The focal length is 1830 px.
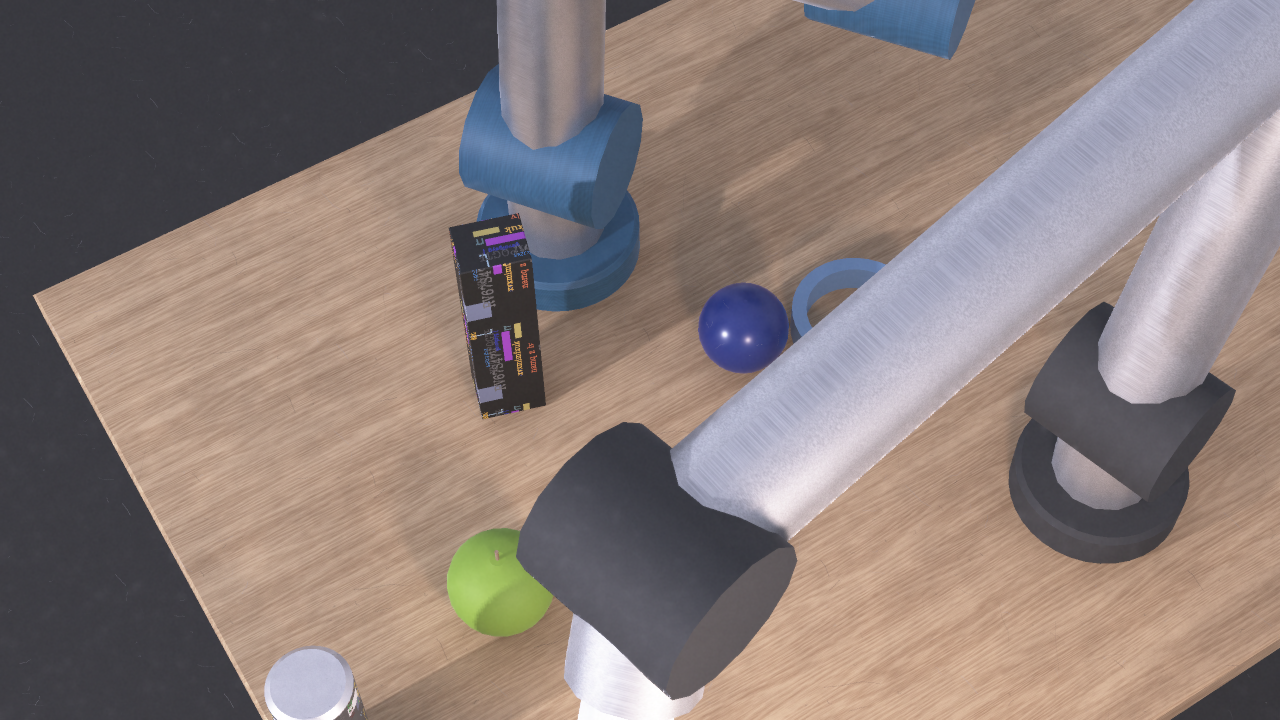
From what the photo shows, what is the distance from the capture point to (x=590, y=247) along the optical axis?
1388 millimetres

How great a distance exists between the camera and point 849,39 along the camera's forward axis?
1.552 metres

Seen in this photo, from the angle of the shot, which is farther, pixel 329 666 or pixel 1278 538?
pixel 1278 538

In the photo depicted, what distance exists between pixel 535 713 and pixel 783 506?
0.414 metres

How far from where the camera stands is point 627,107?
1.293m

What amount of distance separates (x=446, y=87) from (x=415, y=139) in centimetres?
125.3

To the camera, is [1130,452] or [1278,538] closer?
[1130,452]

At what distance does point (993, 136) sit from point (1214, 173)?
1.490 ft

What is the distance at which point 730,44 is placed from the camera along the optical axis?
155.0 cm

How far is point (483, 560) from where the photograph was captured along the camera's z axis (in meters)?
1.207

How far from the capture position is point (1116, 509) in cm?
125.8

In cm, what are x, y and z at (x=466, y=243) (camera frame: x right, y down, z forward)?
(-11.4, -7.7, 120.8)

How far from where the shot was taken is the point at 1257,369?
136.4 cm

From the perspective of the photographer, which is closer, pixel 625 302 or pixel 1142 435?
pixel 1142 435

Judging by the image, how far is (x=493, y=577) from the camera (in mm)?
1201

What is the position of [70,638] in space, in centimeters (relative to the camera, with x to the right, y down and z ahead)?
(-69.4, 33.9, 223.2)

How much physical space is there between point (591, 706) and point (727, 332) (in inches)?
18.26
